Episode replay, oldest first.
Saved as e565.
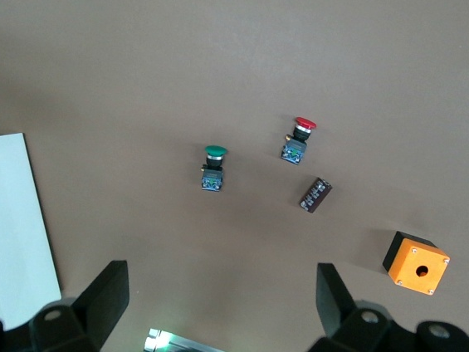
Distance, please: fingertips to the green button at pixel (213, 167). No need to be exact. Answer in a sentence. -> It measures 0.42 m.
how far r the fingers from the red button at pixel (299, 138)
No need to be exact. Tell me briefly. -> About 0.42 m from the red button at pixel (299, 138).
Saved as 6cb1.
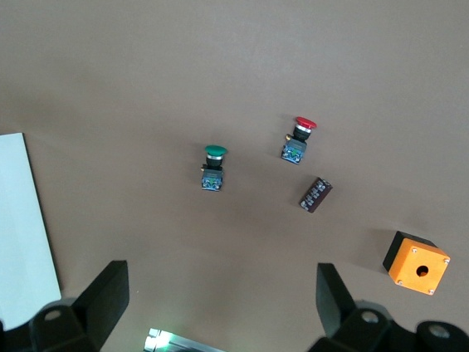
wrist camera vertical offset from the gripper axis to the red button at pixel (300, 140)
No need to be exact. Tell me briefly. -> 0.04 m up in the tool frame.
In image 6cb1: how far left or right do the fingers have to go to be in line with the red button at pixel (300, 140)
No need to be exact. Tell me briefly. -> Roughly 0.11 m right for the red button at pixel (300, 140).
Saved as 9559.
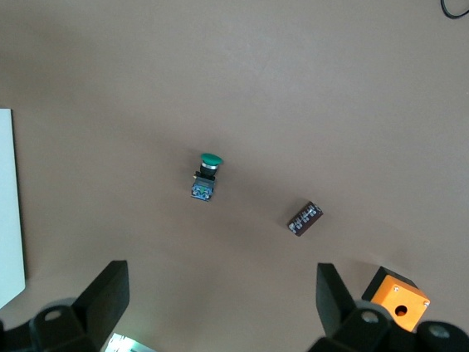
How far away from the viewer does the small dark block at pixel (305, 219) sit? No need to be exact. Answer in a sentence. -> It's 0.57 m away.
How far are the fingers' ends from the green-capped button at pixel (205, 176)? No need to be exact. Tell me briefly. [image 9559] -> Around 0.41 m to the green-capped button at pixel (205, 176).
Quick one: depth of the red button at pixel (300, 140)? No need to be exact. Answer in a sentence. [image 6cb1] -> I'd say 0.56 m.
